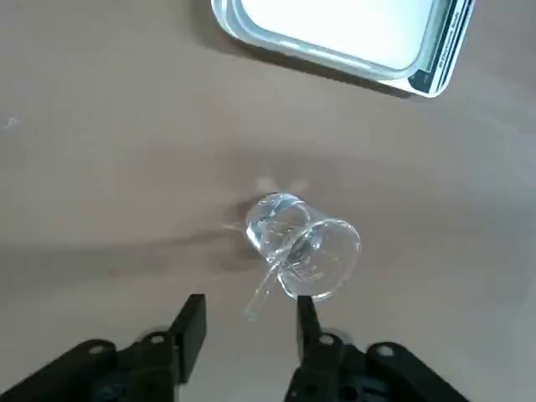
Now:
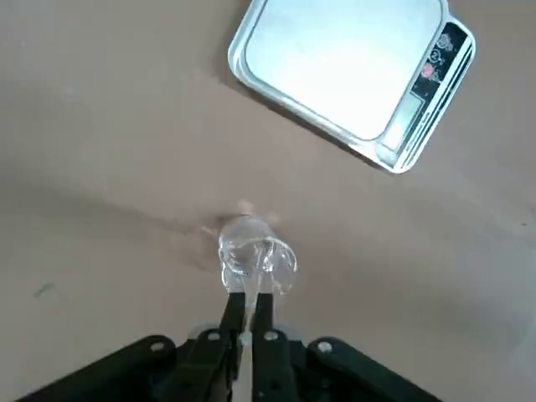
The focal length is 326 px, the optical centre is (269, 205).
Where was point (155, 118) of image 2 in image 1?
[142, 119]
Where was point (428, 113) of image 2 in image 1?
[457, 13]
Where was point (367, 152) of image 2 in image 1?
[400, 83]
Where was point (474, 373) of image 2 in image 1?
[520, 268]
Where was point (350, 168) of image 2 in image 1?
[378, 107]
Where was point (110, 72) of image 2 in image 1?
[62, 77]
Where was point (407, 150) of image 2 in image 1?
[440, 66]
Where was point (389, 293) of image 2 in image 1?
[438, 224]
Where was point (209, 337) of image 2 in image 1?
on the gripper
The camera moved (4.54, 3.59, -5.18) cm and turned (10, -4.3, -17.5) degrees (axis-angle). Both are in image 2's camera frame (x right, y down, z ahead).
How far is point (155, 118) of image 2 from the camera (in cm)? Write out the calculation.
In image 1: (142, 119)
Lens distortion: small
With the camera's turn undone = (142, 119) rotated by (-10, 4.3, 17.5) degrees = (195, 150)
Parallax in x = 195 - 155 = 40 px
Pixels from centre = 195 - 269 = -74 px
Depth = (focal length * move right - pixels from centre * move ahead) / parallax = (326 * 4.54 - (-74) * (-5.18)) / 40 = (1480.04 - 383.32) / 40 = 1096.72 / 40 = 27.4 cm
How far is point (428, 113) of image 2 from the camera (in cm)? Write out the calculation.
In image 1: (457, 13)
Lens distortion: small
With the camera's turn undone = (457, 13) rotated by (-10, 4.3, 17.5) degrees = (517, 140)
Parallax in x = 517 - 428 = 89 px
Pixels from centre = 517 - 269 = 248 px
Depth = (focal length * move right - pixels from centre * move ahead) / parallax = (326 * 4.54 - 248 * (-5.18)) / 89 = (1480.04 - (-1284.64)) / 89 = 2764.68 / 89 = 31.1 cm
